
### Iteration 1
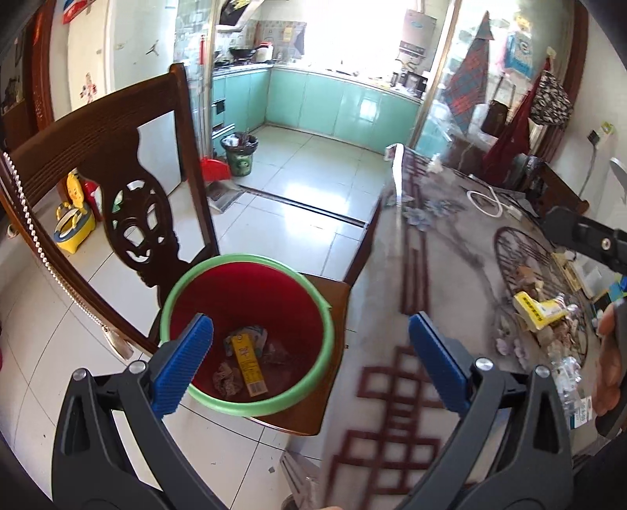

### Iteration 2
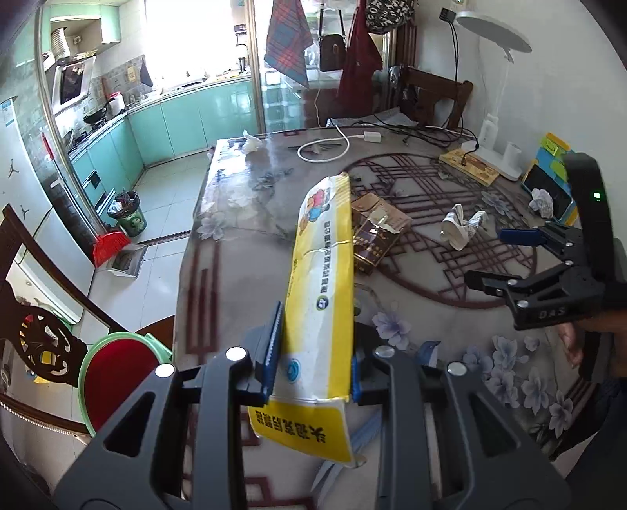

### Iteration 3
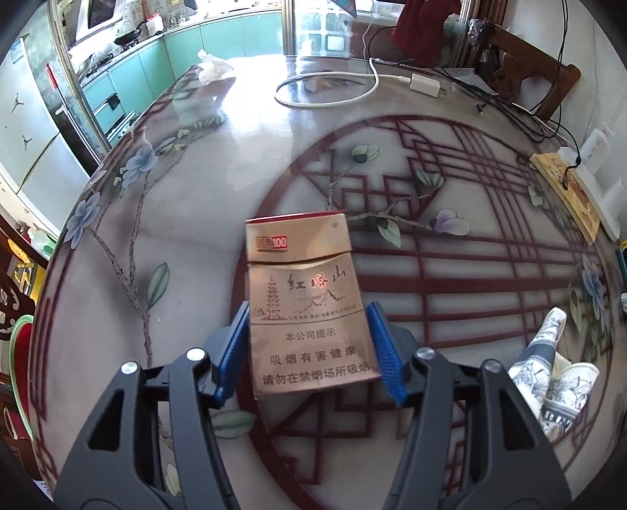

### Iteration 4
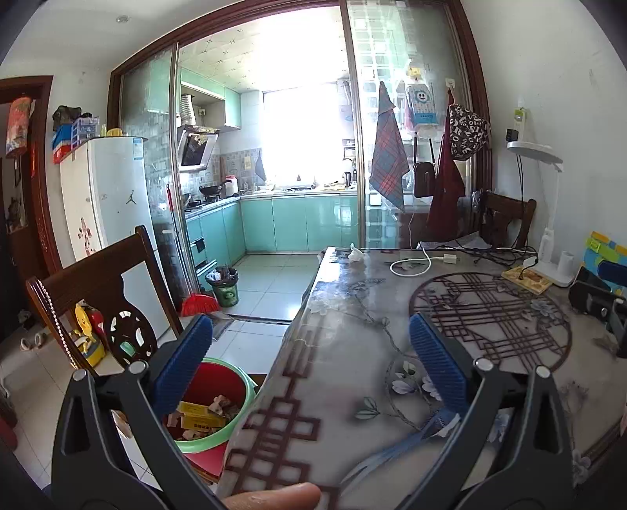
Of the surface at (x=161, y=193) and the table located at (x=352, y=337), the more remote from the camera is the surface at (x=161, y=193).
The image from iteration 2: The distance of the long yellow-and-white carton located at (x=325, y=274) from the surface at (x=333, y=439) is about 0.2 feet.
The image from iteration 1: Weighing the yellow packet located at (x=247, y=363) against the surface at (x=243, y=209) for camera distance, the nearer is the yellow packet located at (x=247, y=363).
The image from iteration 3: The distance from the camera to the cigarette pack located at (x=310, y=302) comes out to 0.4 feet.
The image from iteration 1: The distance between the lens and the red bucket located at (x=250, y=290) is 1.4 feet.
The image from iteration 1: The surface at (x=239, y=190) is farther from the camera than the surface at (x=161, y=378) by 5.1 feet.
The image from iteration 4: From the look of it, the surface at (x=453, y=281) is 1.9 feet from the camera.
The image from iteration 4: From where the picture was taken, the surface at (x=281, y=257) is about 9.7 feet away.
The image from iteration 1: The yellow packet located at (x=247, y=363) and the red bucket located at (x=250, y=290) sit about 0.5 feet from each other.
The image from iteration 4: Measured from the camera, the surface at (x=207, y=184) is 9.8 feet away.
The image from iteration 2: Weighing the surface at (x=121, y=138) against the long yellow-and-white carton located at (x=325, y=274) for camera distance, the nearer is the long yellow-and-white carton located at (x=325, y=274).
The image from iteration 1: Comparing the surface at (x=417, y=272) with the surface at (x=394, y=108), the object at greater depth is the surface at (x=394, y=108).
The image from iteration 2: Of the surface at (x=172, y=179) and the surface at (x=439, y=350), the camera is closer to the surface at (x=439, y=350).
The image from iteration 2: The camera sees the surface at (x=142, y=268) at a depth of 4.2 feet.
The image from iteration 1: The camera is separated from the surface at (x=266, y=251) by 4.2 feet.
